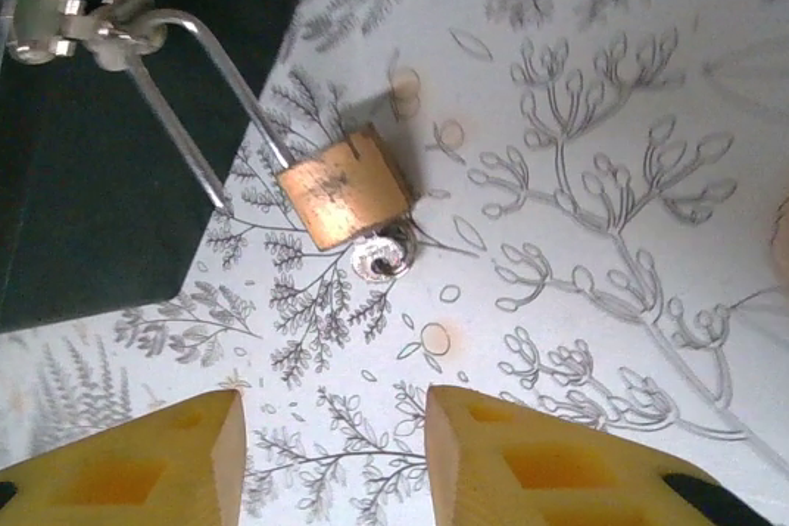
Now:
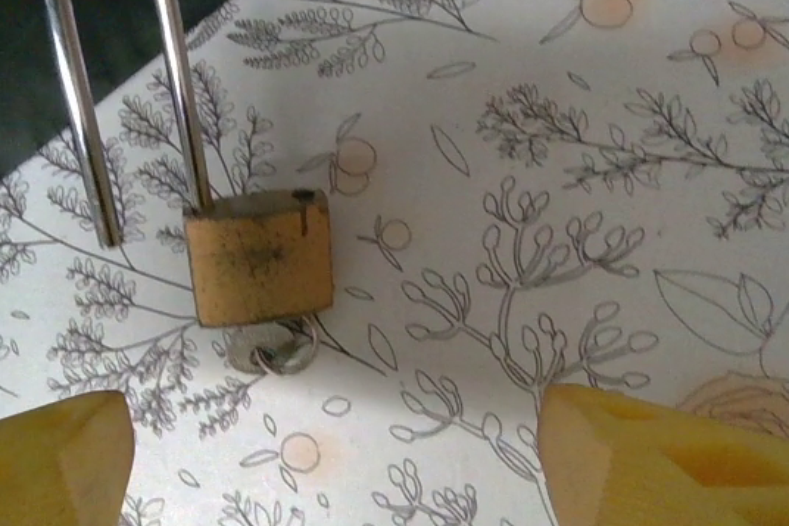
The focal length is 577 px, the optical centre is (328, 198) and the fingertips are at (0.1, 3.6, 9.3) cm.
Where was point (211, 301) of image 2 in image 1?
[317, 229]
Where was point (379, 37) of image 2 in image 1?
out of view
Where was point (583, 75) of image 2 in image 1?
out of view
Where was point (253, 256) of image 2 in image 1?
[327, 186]
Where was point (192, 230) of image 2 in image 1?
[282, 182]
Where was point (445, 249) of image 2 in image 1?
[493, 130]
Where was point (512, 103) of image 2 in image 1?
out of view
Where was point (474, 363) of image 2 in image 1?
[549, 223]
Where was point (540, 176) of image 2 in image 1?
[554, 27]
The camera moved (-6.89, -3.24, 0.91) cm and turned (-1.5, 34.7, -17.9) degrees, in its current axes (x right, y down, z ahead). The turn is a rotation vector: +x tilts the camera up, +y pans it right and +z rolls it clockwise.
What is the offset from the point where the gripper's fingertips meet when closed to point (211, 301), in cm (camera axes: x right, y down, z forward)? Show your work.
Match in image 1: (317, 229)
Lens distortion: small
With the camera's turn undone = (317, 229) rotated by (1.5, -34.7, 17.9) degrees = (-90, 149)
Parallax in x = -90 − 211 = -301 px
Pixels from centre = -90 − 328 = -418 px
Depth = (focal length × move right − pixels from centre × move ahead) ÷ parallax = (577 × (-6.89) − (-418) × 0.91) ÷ (-301) = (-3975.53 − (-380.38)) ÷ (-301) = -3595.15 ÷ (-301) = 11.9 cm
Right of the camera = (x − centre x) × depth ÷ focal length = (211 − 328) × 11.9 ÷ 577 = -2.4 cm
Down from the camera = (y − centre y) × depth ÷ focal length = (301 − 198) × 11.9 ÷ 577 = 2.1 cm
Offset = (right, down, depth) − fingertips = (-2.4, 2.1, 11.9) − (0.1, 3.6, 9.3) = (-2.5, -1.5, 2.6) cm
If I closed now, would that point be between the fingertips? no
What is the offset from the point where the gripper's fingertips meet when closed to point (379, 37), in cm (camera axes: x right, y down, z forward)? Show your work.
Match in image 1: out of view, so can't triangulate
Depth ≈ 13.6 cm
Right of the camera = (x − centre x) × depth ÷ focal length = (379 − 328) × 13.6 ÷ 577 = 1.2 cm
Down from the camera = (y − centre y) × depth ÷ focal length = (37 − 198) × 13.6 ÷ 577 = -3.8 cm
Offset = (right, down, depth) − fingertips = (1.2, -3.8, 13.6) − (0.1, 3.6, 9.3) = (1.1, -7.4, 4.3) cm
If I closed now, would that point be between the fingertips? no
